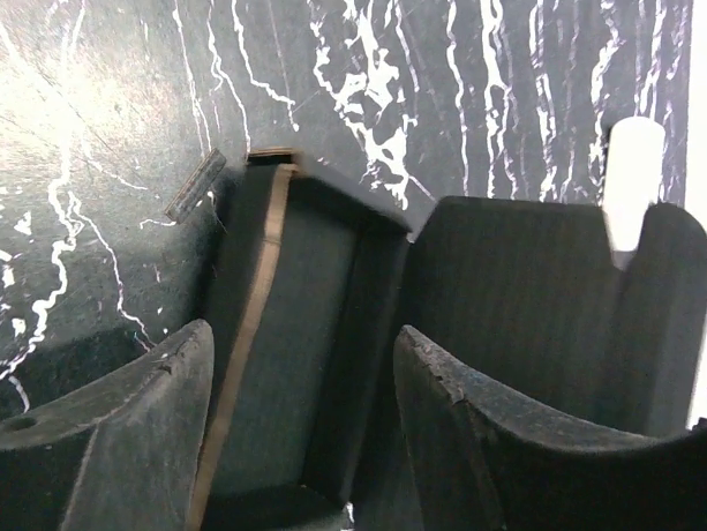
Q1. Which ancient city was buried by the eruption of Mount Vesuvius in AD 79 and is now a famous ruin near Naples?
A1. That city was Pompeii.

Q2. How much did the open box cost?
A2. The photo can't show what the box cost, so I can't tell.

Q3. I'm trying to tell which is farther from the camera, pixel <667, 84> or pixel <128, 81>.
A3. pixel <667, 84>

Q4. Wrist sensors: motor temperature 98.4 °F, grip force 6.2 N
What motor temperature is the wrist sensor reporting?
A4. The motor temperature is reported as 98.4 °F.

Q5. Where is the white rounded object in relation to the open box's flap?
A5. It is next to the flap, by its upper edge.

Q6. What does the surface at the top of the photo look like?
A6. It is a dark, shiny surface with white marble-like veins.

